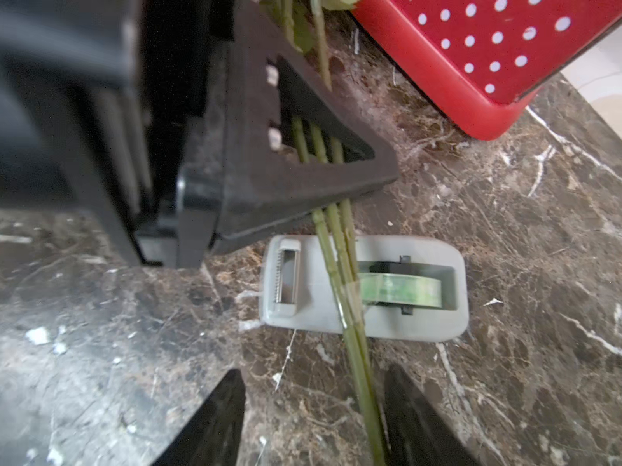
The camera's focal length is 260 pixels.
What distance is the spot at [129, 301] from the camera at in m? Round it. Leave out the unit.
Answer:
0.15
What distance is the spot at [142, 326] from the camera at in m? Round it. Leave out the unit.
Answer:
0.15
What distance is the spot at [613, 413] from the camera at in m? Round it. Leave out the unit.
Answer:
0.21
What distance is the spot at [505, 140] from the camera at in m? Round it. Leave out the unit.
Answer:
0.25
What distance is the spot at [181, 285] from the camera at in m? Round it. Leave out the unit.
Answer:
0.16
